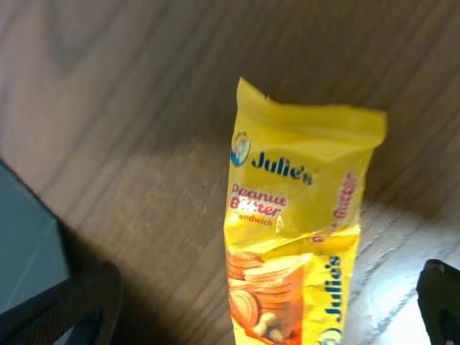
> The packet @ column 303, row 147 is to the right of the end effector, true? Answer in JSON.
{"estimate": true}
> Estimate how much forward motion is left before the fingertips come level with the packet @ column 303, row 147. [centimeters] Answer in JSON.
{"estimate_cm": 2.9}
